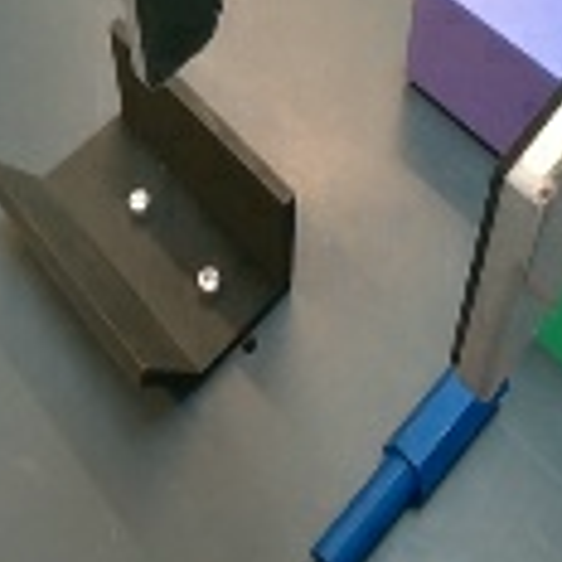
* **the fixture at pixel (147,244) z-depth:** 36 centimeters.
